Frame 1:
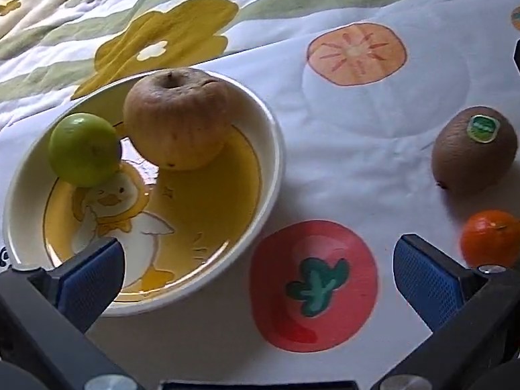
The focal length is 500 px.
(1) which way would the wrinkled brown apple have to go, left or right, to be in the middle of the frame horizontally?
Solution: right
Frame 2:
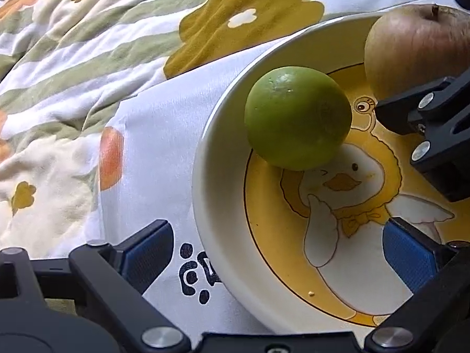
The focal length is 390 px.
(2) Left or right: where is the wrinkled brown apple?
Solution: right
